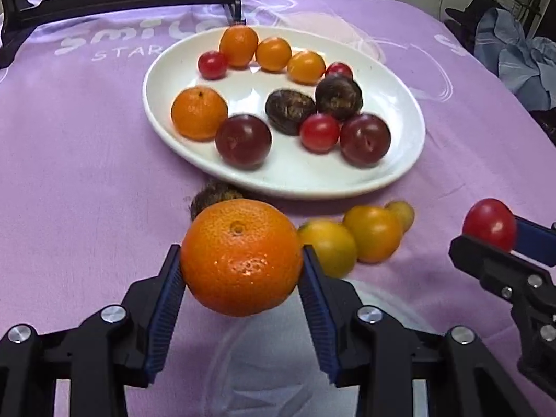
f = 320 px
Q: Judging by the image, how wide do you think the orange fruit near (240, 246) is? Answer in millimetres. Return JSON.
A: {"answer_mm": 41}
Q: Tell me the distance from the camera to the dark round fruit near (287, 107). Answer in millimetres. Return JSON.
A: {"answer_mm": 253}
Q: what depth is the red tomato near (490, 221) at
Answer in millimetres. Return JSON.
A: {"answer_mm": 114}
